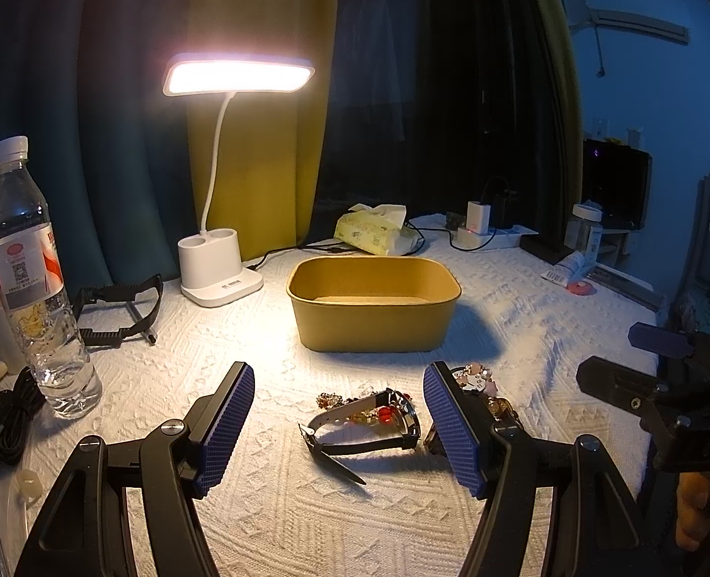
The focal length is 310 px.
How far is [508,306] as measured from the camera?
1.182ft

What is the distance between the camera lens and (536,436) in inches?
7.25

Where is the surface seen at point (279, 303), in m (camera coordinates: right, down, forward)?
(-0.092, 0.019, 0.371)

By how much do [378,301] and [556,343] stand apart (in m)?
0.214

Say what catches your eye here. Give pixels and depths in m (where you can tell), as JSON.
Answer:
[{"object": "beaded bracelet", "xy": [341, 405]}, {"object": "water bottle", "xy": [33, 282]}, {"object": "white desk lamp", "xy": [222, 277], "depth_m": 0.397}, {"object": "tan rectangular container", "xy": [376, 305], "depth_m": 0.256}, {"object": "counter", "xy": [343, 534], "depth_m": 0.130}, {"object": "dark strap", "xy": [370, 447], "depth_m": 0.178}]

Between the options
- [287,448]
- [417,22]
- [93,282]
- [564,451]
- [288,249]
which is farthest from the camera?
[417,22]

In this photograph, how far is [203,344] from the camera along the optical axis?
0.283 m

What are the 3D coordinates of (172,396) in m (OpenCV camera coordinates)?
(-0.149, 0.090, 0.213)

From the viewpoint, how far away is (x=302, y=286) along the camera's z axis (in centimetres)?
34.0

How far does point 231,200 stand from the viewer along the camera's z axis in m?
0.439

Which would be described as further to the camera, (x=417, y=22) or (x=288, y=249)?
(x=417, y=22)

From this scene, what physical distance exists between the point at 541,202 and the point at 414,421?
3.512ft

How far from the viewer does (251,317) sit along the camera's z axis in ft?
1.111

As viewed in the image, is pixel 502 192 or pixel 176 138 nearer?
pixel 176 138

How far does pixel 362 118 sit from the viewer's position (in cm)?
71.0

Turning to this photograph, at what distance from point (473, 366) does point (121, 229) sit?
1.519ft

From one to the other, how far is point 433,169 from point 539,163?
0.432 m

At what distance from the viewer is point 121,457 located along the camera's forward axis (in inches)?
2.27
